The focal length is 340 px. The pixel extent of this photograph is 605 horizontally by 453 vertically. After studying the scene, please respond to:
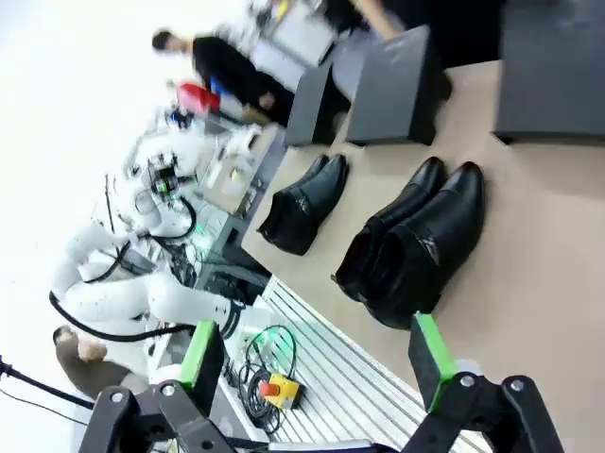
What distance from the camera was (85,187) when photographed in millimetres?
4139

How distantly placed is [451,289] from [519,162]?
0.707ft

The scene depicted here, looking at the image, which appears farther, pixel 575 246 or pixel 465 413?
pixel 575 246

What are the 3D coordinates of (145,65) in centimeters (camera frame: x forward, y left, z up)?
(433.2, 237.3, 252.1)

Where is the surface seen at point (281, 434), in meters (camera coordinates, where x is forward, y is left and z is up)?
(0.790, 0.058, -0.528)

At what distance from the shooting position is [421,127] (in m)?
0.59

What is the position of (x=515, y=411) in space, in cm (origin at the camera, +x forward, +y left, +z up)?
(7.7, -6.3, -5.3)

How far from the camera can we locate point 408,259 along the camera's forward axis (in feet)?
1.41

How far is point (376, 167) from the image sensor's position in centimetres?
73.2

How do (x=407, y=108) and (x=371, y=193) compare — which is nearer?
(x=407, y=108)

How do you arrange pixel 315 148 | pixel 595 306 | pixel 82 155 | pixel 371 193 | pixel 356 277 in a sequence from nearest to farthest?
pixel 595 306 → pixel 356 277 → pixel 371 193 → pixel 315 148 → pixel 82 155

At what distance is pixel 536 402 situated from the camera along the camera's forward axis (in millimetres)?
77

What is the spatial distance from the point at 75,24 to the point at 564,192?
5.83 meters

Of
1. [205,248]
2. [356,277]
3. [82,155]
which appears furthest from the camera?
[82,155]

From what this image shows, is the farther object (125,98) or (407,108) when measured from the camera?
(125,98)

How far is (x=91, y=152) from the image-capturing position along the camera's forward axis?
4.13 metres

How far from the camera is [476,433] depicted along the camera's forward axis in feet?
1.40

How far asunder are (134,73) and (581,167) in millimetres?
5391

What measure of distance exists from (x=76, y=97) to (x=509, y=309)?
17.692 ft

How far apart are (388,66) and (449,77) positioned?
13.7cm

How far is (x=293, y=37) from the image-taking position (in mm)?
4698

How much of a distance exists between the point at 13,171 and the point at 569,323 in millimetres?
5546

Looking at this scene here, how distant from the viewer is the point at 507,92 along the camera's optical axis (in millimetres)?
396
